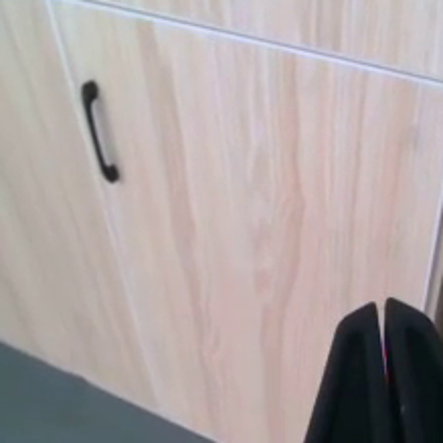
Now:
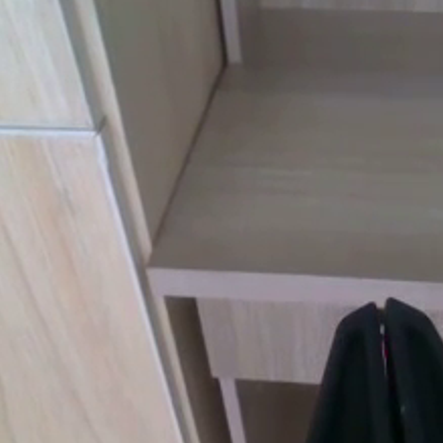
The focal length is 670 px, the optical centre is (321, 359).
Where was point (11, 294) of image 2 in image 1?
[339, 199]
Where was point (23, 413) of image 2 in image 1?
[301, 300]
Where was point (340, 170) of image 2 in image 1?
out of view
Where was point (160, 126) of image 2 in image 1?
out of view
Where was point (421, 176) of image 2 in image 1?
out of view
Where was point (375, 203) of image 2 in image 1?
out of view
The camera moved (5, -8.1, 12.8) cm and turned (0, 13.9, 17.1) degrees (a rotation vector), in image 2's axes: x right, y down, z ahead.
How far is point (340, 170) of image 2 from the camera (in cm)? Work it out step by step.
Same point in image 1: out of view, so can't triangulate
Depth by eye ≈ 54.5 cm
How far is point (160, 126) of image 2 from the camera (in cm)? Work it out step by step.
Same point in image 1: out of view, so can't triangulate
Depth by eye ≈ 48.3 cm
